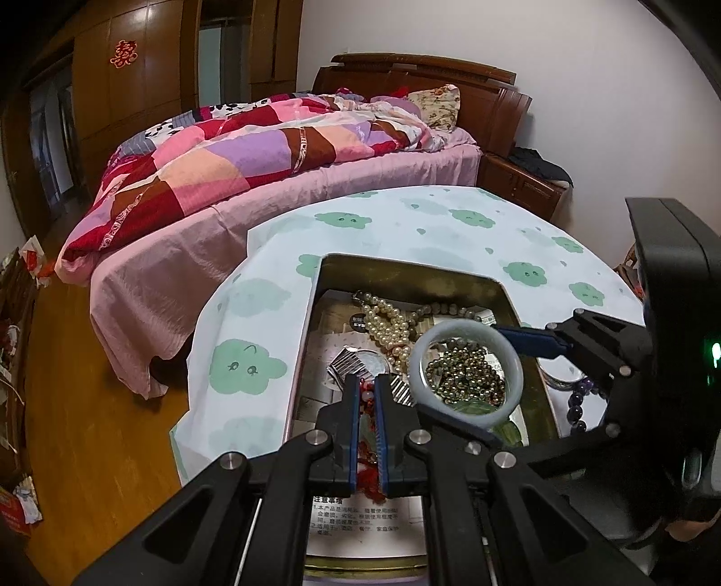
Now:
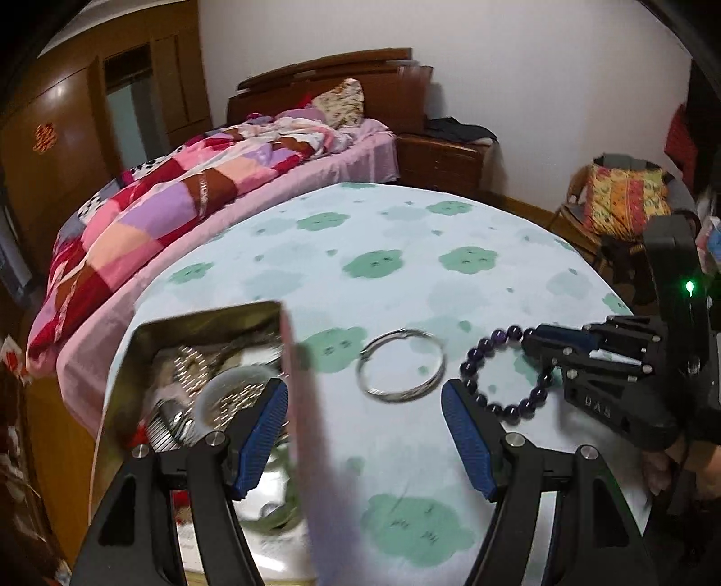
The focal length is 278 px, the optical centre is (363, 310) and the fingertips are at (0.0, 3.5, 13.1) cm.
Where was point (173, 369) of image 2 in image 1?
[350, 316]
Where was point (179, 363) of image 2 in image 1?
[368, 311]
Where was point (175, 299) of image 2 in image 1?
[330, 241]
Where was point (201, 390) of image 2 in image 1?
[409, 347]
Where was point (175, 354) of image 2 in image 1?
[351, 300]
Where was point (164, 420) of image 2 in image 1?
[366, 372]
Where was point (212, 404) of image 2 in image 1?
[427, 365]
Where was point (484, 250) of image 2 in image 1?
[595, 290]
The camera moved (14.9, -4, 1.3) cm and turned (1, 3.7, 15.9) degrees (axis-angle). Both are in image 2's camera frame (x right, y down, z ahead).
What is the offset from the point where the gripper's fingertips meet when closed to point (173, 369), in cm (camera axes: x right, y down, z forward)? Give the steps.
Match in image 1: (350, 316)
Lens distortion: too large to triangulate
Estimated depth ≈ 20.4 cm
Right of the camera ≈ -17.2 cm
Down from the camera ≈ 5.3 cm
Offset = (right, down, depth) - fingertips = (-17.2, 5.3, 20.4) - (0.0, 3.5, 13.1) = (-17.2, 1.8, 7.3) cm
Between the fingers? no
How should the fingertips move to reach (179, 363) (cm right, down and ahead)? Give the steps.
Match in image 1: (368, 311)
Lens distortion: too large to triangulate
Estimated depth ≈ 19.9 cm
Right of the camera ≈ -15.9 cm
Down from the camera ≈ 4.5 cm
Offset = (right, down, depth) - fingertips = (-15.9, 4.5, 19.9) - (0.0, 3.5, 13.1) = (-15.9, 1.0, 6.8) cm
Between the fingers? no
